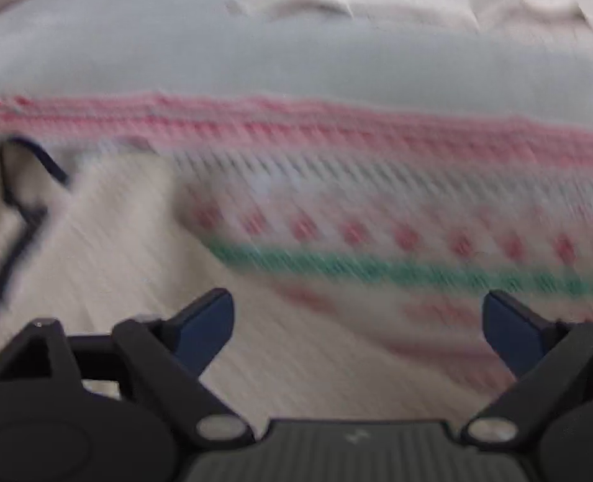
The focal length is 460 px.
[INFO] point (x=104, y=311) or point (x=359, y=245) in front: point (x=104, y=311)
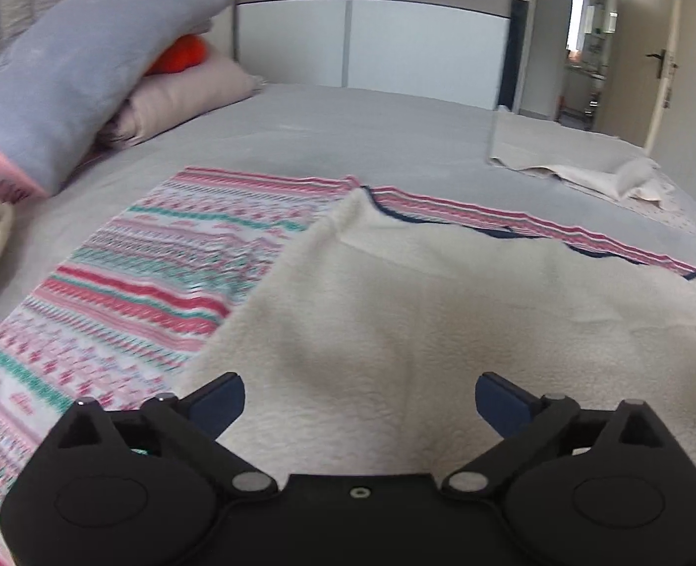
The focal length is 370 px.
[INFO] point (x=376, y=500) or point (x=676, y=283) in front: point (x=376, y=500)
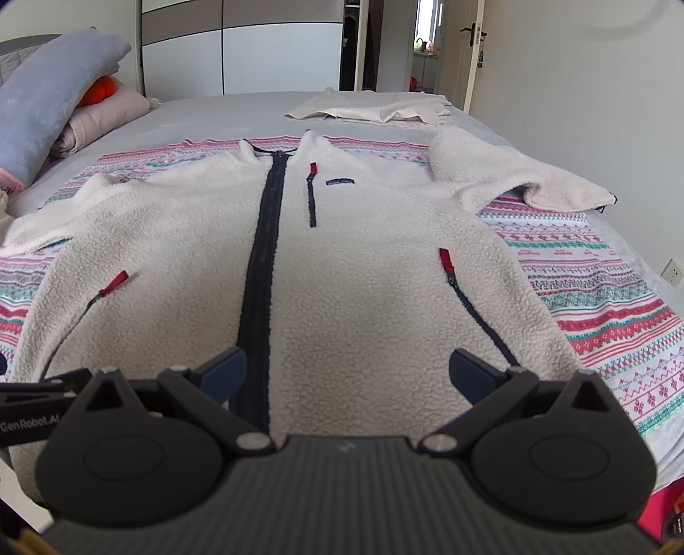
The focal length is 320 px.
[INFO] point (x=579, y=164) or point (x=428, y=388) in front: point (x=428, y=388)
